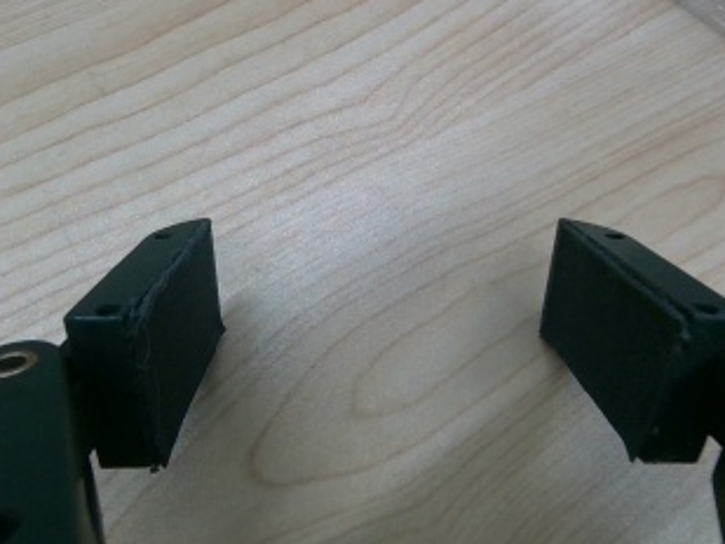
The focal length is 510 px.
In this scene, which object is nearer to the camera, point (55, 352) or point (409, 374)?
point (55, 352)

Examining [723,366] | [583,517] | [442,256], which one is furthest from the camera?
[442,256]

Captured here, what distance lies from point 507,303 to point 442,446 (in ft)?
0.11

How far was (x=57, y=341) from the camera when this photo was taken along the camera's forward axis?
3.99 inches

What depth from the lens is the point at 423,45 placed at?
5.53 inches

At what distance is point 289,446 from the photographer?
0.312 feet

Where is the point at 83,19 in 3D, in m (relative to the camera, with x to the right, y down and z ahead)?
(-0.077, -0.070, 0.139)

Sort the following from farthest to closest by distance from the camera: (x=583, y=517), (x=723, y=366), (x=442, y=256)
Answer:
(x=442, y=256)
(x=583, y=517)
(x=723, y=366)

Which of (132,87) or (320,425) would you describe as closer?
(320,425)

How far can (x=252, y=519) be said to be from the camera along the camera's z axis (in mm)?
90

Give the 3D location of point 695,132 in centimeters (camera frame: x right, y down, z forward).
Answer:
(8.6, -3.6, 13.1)

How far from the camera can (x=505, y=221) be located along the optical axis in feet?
0.39

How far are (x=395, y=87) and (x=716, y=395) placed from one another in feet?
0.33

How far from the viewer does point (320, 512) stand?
91 millimetres

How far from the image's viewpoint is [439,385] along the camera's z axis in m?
0.10

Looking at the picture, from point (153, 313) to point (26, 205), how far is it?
67 millimetres

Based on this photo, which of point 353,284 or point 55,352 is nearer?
point 55,352

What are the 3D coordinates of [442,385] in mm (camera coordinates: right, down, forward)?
(16, 23, 101)

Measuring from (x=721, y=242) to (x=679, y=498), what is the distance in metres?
0.06

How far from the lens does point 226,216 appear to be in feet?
0.38

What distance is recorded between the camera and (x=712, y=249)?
11.7 centimetres

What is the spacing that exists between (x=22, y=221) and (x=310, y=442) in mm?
81
